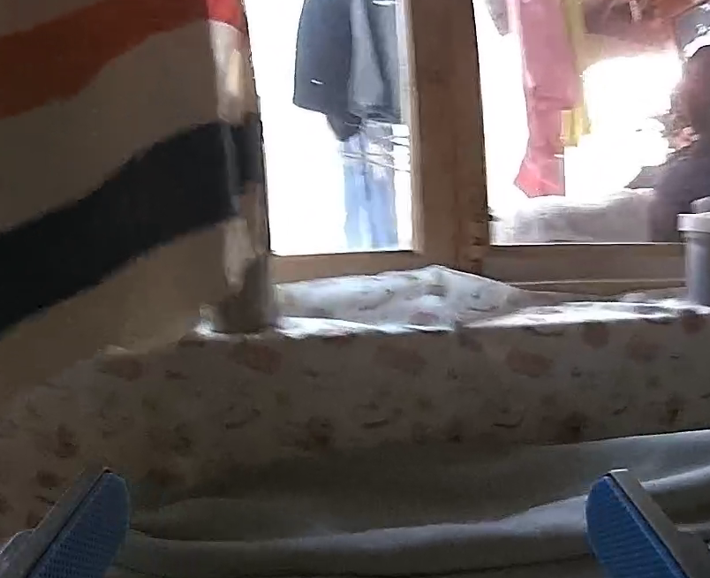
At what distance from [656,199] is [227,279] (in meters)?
0.77

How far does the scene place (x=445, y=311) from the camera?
1.592 feet

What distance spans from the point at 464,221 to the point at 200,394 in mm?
356

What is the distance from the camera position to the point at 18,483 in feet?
1.48

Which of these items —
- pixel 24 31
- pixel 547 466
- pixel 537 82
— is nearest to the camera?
pixel 24 31

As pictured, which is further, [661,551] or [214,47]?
[214,47]

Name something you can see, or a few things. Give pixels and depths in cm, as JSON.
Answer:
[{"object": "striped towel", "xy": [101, 104], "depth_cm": 30.6}]

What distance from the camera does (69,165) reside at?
0.30 m

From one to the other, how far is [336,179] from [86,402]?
2.262 feet

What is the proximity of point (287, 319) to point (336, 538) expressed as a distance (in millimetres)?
246

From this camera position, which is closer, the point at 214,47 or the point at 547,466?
the point at 214,47

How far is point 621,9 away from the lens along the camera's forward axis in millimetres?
1276

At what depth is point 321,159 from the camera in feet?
3.28

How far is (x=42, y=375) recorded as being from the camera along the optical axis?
0.31m

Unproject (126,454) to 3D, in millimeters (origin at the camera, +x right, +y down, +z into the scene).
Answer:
(-213, 152, 458)

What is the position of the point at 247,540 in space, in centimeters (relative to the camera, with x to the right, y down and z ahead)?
(-7.6, 17.6, 34.8)

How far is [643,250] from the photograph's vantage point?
0.64m

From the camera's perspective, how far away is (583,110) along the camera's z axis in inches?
43.02
